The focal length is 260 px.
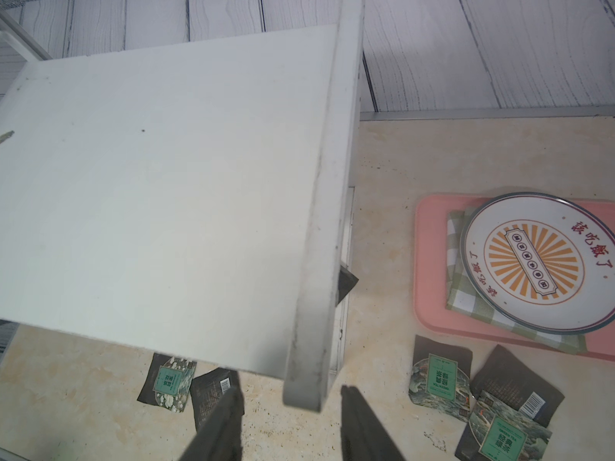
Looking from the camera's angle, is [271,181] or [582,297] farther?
[582,297]

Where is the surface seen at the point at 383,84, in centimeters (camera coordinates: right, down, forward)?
(14.3, -26.1, 52.5)

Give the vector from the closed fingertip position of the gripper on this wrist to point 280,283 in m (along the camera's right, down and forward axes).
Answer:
(-0.007, -0.034, 0.020)

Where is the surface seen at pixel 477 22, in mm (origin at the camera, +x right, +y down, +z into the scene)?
(260, -299, 435)

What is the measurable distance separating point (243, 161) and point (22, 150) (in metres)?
0.177

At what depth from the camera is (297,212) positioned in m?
0.124

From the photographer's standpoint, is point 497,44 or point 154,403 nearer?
point 154,403

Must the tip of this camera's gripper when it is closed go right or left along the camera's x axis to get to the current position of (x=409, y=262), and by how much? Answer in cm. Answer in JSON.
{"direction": "right", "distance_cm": 17.3}

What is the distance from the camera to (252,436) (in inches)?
14.60

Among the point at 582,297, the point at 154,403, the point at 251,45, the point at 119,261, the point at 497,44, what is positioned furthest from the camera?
the point at 497,44

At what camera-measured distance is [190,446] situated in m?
0.062

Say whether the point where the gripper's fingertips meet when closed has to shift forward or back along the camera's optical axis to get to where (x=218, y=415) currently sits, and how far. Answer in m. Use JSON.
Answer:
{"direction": "back", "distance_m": 0.020}

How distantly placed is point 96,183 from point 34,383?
0.575 m

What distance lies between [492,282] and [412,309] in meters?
0.116

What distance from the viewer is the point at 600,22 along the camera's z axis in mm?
414

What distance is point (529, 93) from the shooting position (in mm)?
508

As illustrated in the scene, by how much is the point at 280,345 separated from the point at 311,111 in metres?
0.115

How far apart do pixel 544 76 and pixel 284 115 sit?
0.565 meters

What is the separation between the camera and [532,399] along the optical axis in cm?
34.4

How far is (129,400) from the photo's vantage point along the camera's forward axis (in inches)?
16.30

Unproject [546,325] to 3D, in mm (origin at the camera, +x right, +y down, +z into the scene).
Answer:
(314, 118, 356)

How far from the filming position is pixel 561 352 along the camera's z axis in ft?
1.155

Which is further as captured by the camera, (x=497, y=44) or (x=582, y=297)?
(x=497, y=44)

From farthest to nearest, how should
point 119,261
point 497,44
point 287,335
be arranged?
point 497,44
point 119,261
point 287,335

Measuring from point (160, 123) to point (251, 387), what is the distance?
1.242 ft

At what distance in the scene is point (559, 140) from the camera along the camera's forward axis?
1.585 feet

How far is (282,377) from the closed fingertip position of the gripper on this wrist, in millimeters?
8
